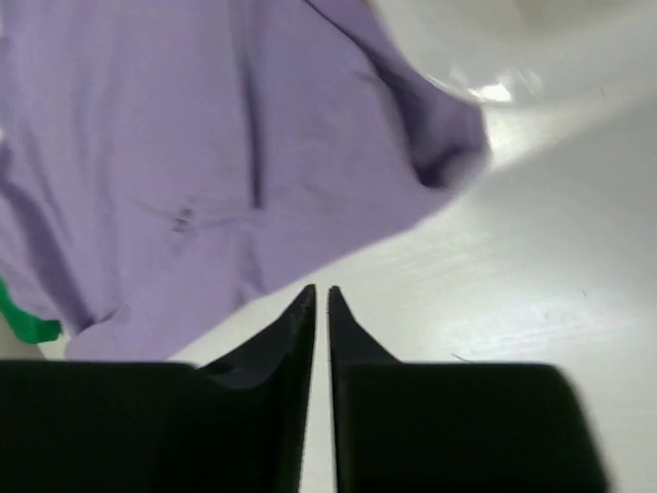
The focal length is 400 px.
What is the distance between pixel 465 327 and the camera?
0.233 metres

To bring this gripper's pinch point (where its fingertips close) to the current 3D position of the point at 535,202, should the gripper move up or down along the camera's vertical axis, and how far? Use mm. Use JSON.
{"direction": "up", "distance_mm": 39}

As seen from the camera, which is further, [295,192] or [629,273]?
[295,192]

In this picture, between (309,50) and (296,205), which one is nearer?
(309,50)

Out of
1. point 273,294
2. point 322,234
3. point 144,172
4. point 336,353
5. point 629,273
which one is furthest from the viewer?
point 144,172

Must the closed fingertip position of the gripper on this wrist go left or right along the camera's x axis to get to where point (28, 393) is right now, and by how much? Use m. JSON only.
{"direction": "left", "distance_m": 0.020}

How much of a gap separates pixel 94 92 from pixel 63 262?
25.3 cm

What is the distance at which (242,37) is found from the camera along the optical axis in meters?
0.250

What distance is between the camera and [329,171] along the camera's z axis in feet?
0.815

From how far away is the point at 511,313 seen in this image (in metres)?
0.216

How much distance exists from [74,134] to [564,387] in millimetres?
469

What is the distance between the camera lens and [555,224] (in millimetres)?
190

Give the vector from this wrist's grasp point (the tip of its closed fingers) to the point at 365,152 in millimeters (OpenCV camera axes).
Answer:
(22, -71, 82)

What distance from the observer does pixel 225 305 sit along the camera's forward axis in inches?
13.85

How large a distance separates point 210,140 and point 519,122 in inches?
8.22

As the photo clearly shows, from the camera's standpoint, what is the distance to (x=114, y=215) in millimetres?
402

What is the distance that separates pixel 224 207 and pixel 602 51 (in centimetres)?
25.0

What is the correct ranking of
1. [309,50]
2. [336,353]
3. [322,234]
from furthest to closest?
[322,234], [309,50], [336,353]

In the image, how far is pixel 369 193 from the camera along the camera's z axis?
239 mm

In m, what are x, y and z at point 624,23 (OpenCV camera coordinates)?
(0.111, -0.085, 0.154)

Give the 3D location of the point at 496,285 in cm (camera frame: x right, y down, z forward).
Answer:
(8.5, 2.2, 21.5)

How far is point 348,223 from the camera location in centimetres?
25.3

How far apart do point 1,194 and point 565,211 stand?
0.584 meters

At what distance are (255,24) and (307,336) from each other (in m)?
0.200

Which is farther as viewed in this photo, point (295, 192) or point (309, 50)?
point (295, 192)

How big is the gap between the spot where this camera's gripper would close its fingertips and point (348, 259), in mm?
115

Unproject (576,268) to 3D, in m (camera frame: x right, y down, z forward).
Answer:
(0.114, 0.012, 0.191)
